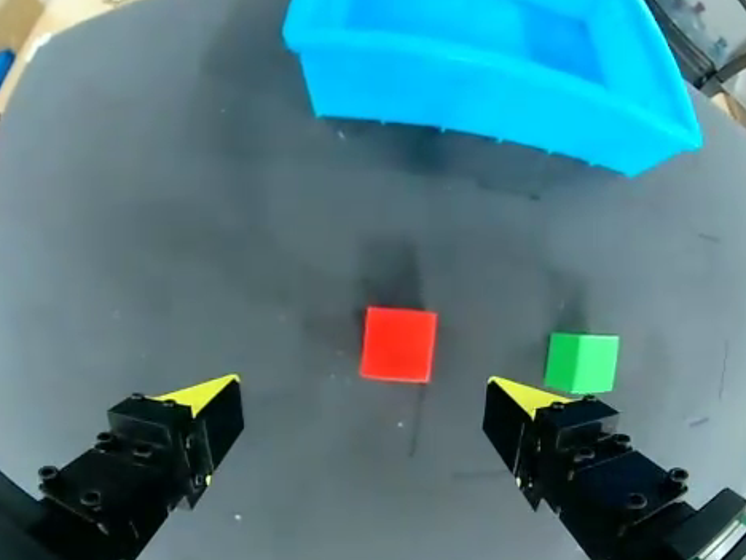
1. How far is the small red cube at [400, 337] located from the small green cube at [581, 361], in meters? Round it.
0.09
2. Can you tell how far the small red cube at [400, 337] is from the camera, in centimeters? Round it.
14
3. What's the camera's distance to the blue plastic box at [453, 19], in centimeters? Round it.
19
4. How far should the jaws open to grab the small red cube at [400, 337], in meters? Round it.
0.03
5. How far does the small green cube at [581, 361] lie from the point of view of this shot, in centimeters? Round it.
14
